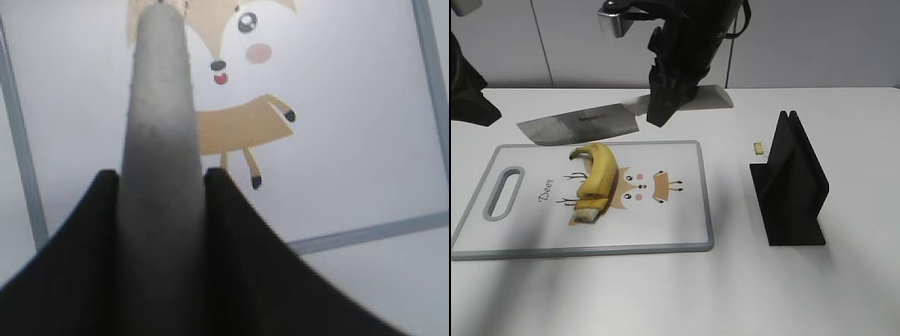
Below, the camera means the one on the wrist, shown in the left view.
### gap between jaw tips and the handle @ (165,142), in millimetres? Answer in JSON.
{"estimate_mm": 20}

